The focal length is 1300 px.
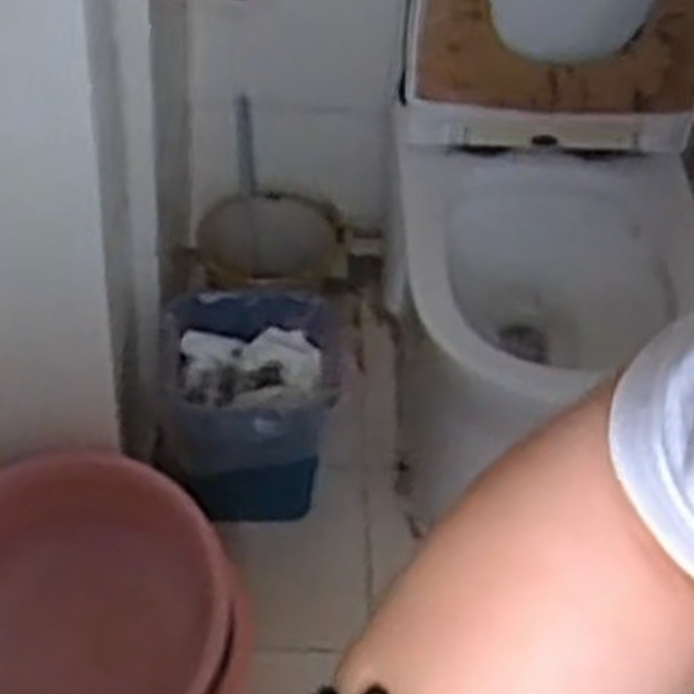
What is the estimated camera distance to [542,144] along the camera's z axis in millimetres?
1702

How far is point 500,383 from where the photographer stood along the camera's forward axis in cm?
145.2

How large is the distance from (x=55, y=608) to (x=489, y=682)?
111.0 centimetres

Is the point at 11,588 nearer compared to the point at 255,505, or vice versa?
the point at 11,588

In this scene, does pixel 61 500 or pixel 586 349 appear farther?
pixel 586 349

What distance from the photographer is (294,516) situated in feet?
5.660

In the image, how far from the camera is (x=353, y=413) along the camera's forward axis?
1900mm

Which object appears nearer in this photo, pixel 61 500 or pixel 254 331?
pixel 61 500

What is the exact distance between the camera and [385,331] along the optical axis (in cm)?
205.4

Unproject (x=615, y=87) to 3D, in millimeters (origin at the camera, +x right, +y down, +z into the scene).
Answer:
(338, -329, 1683)

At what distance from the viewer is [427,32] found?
1544 millimetres

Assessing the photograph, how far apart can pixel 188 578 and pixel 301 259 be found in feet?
1.990

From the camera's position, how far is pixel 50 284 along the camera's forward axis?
154.2 centimetres

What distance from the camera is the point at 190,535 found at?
58.62 inches

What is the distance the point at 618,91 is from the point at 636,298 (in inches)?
10.51

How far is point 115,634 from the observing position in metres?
1.425

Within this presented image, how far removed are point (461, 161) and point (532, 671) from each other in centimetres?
136.2

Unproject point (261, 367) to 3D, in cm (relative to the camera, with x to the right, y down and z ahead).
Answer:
(-11.2, 2.7, 169.9)

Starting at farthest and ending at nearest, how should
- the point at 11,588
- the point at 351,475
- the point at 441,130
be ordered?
the point at 351,475 → the point at 441,130 → the point at 11,588

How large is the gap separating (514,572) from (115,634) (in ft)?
3.658

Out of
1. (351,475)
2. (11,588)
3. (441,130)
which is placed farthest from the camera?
(351,475)

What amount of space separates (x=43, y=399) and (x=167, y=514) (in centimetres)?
23.4

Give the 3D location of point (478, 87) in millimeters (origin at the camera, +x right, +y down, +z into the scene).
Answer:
(163, -322, 1629)
